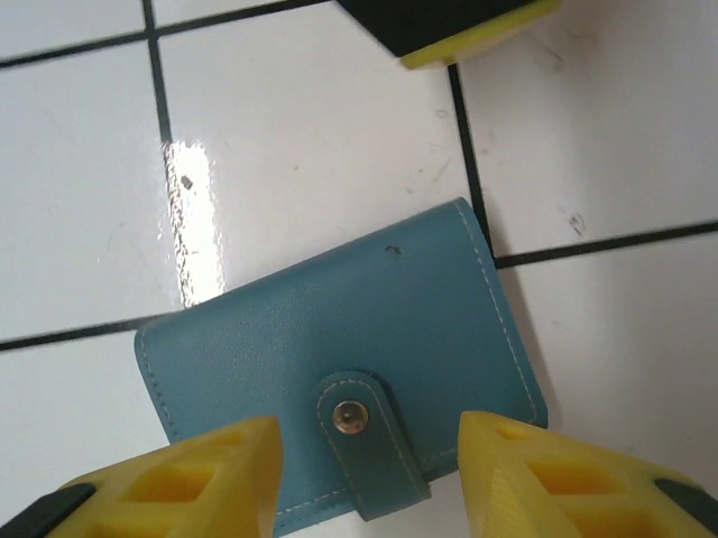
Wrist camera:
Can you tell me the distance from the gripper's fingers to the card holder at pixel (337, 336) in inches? About 1.5 inches.
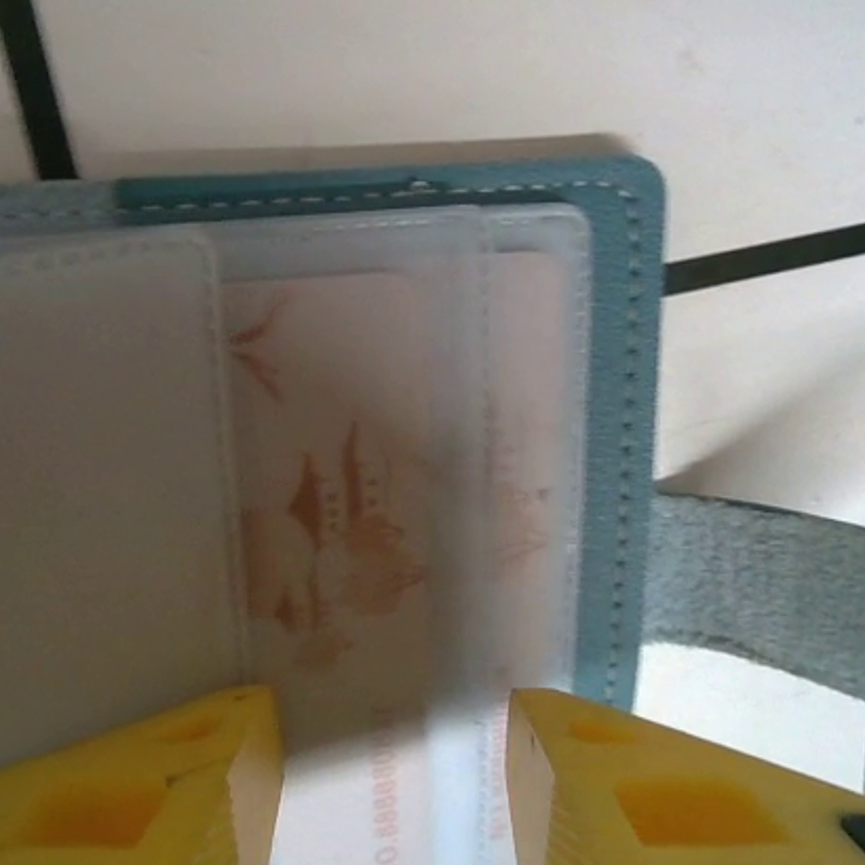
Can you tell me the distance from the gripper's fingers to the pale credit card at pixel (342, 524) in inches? About 1.0 inches.
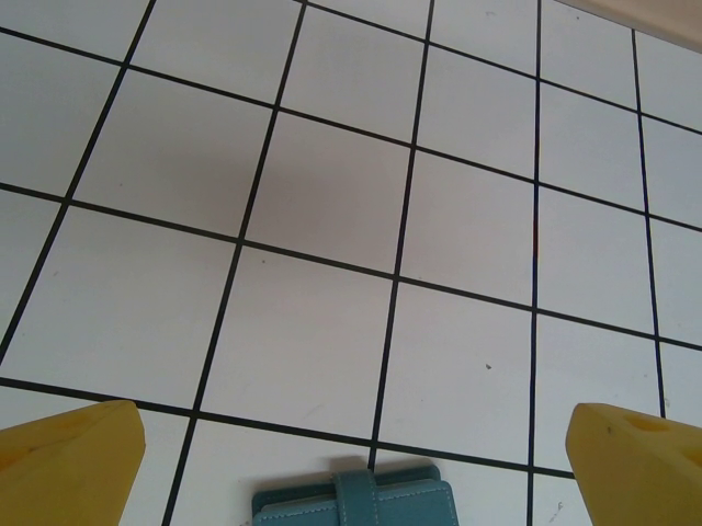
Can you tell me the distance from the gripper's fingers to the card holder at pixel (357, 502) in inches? About 5.8 inches.
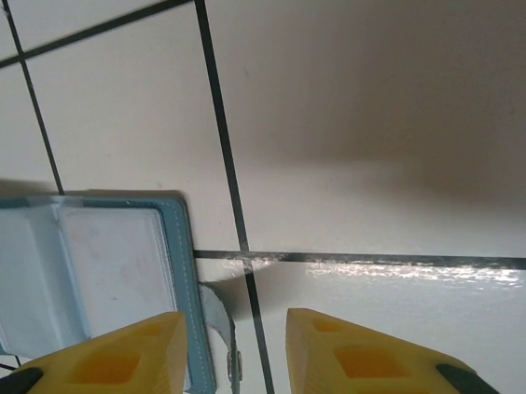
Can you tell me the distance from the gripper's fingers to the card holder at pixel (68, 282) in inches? About 5.4 inches.
